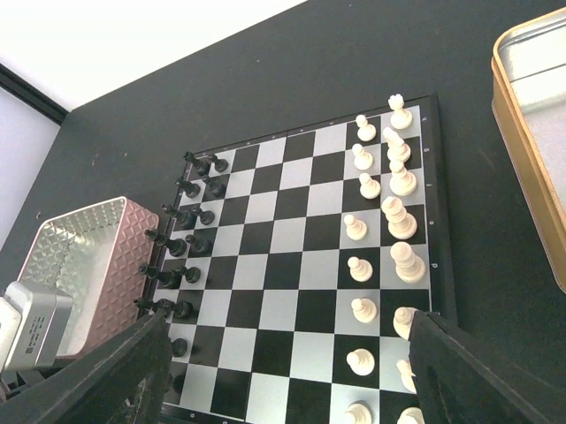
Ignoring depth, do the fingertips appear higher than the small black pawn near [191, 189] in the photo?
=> No.
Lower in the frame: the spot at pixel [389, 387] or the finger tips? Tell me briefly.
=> In the frame, the spot at pixel [389, 387] appears lower than the finger tips.
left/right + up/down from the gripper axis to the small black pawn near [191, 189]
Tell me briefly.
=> The gripper should go 4.1 inches left and 2.7 inches down.
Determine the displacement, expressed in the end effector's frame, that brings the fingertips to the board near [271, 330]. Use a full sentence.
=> It's 0.4 inches left, 4.9 inches down and 5.0 inches forward in the gripper's frame.
